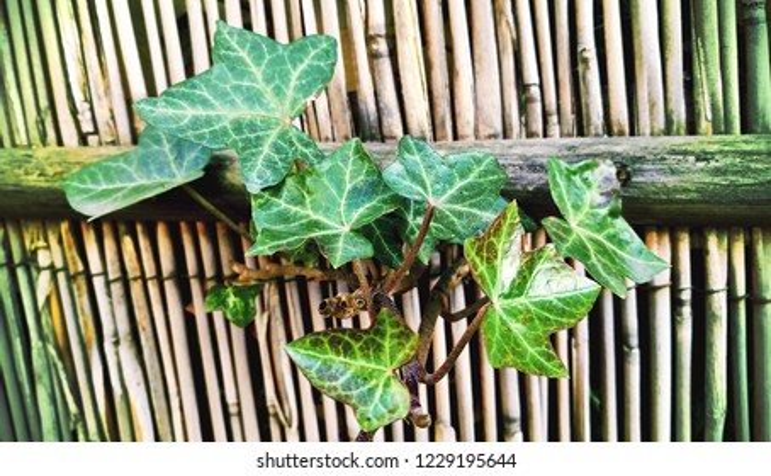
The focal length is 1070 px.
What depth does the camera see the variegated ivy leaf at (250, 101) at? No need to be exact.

~44 centimeters

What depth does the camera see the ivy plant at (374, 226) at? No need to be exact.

~44 centimeters

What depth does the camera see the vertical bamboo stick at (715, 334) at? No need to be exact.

~48 centimeters

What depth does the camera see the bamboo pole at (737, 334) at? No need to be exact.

~48 centimeters

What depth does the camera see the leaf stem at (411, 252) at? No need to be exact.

~42 centimeters

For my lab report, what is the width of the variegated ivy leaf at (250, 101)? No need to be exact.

~7 centimeters

